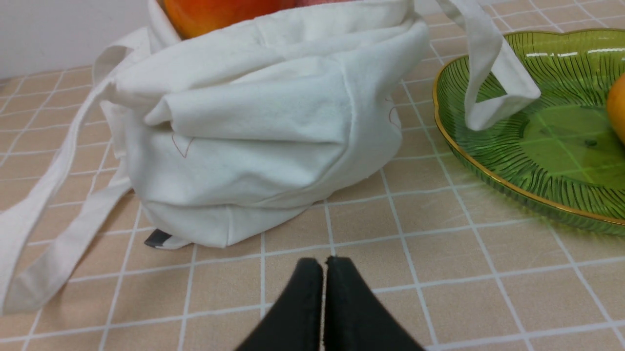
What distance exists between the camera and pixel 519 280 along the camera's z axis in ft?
0.86

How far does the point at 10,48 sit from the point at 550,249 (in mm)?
577

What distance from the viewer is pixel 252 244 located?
0.30m

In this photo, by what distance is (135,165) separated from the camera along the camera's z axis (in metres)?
0.23

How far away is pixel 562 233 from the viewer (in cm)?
28.5

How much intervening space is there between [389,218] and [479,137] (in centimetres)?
11.0

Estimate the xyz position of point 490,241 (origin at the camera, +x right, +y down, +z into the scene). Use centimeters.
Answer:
(11.4, 3.9, 28.6)

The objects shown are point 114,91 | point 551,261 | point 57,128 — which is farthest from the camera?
point 57,128

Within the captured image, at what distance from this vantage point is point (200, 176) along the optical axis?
21.4cm

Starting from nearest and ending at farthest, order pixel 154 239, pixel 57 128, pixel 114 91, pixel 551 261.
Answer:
pixel 114 91 < pixel 551 261 < pixel 154 239 < pixel 57 128

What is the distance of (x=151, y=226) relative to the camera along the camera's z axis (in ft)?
1.07

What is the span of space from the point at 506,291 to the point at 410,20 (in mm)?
164

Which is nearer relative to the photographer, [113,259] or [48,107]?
[113,259]

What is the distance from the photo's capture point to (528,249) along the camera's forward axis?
279 millimetres

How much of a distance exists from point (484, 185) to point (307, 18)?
0.20m

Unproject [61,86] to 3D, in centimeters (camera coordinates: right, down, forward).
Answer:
(-28.4, -10.6, 49.6)

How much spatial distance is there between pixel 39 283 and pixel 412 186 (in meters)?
0.26

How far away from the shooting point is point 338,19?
0.608 ft

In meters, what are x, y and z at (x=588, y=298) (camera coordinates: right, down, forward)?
(0.155, 0.067, 0.251)

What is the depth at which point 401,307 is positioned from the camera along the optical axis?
0.26 metres

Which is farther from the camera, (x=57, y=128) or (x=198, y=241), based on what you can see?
(x=57, y=128)

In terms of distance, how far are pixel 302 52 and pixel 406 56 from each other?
0.139ft

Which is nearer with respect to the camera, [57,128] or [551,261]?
[551,261]
